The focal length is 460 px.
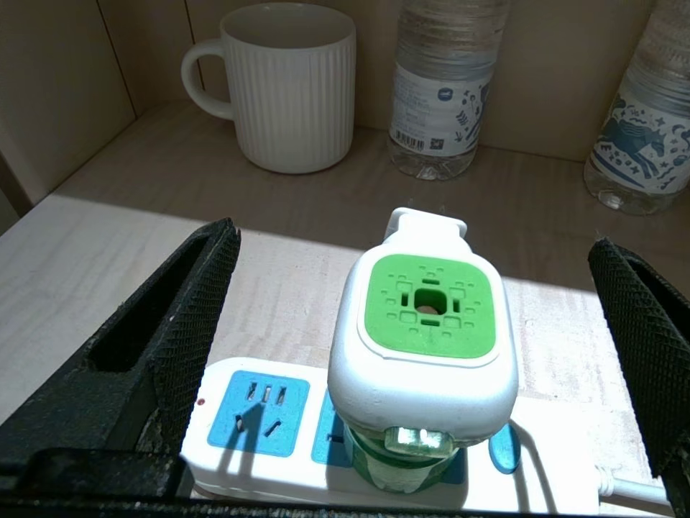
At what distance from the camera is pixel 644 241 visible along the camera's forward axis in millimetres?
297

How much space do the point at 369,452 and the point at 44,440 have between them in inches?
3.81

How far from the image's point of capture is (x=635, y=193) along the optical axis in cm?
30.7

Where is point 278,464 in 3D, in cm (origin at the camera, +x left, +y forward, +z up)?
(2.3, 16.7, -7.3)

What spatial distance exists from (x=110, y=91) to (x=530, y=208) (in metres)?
0.327

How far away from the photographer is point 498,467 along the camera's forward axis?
0.165m

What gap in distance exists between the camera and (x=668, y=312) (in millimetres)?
88

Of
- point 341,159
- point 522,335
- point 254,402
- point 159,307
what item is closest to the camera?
point 159,307

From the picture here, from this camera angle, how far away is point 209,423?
0.179 meters

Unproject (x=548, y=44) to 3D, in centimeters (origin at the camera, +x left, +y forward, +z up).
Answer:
(-14.5, 32.0, 15.3)

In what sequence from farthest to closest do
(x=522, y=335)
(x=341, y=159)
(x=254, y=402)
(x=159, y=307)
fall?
1. (x=341, y=159)
2. (x=522, y=335)
3. (x=254, y=402)
4. (x=159, y=307)

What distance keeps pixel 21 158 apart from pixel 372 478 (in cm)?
28.8

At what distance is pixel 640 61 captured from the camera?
275 millimetres

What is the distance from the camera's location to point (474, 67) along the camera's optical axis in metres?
0.285

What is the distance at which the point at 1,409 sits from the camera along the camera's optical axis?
0.222m

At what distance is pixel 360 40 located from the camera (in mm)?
353

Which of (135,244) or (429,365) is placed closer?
(429,365)

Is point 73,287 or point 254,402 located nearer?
point 254,402

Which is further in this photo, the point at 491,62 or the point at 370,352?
the point at 491,62

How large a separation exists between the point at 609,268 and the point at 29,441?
0.377 feet

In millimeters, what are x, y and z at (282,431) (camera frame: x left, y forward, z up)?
(23, 175, -64)

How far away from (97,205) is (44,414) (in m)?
0.290

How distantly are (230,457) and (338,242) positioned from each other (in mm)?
158
